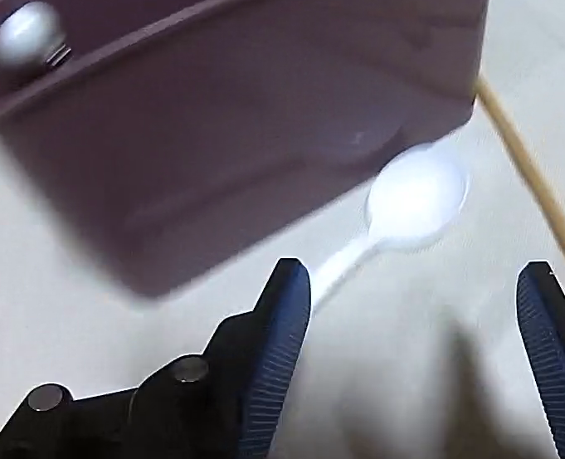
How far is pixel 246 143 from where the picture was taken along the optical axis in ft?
0.520

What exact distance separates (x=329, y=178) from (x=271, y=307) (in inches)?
3.98

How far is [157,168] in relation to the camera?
0.483ft

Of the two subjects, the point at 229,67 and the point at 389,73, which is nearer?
the point at 229,67

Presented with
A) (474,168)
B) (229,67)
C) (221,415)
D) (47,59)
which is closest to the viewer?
(221,415)

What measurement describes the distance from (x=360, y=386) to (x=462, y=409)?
0.034 metres

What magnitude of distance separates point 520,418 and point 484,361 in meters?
0.024

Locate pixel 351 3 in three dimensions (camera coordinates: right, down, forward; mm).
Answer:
(19, -66, 138)

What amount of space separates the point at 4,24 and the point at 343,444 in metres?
0.177

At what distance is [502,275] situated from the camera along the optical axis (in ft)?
0.574

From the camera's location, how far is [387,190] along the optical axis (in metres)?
0.205

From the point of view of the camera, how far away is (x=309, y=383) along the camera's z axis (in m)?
0.169

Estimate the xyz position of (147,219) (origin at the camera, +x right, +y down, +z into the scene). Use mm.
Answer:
(-43, -2, 160)

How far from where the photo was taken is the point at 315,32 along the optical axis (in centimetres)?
14.0

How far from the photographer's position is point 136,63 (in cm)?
11.9

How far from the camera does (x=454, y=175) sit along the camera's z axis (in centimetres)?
20.3

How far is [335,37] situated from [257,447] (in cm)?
11.6

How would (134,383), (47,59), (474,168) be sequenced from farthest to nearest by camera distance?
(474,168), (134,383), (47,59)

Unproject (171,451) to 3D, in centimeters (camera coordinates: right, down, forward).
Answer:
(-1.8, 3.2, 6.9)

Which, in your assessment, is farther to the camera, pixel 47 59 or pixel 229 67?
pixel 47 59

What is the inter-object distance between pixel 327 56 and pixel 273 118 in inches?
1.00

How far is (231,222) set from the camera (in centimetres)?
18.2
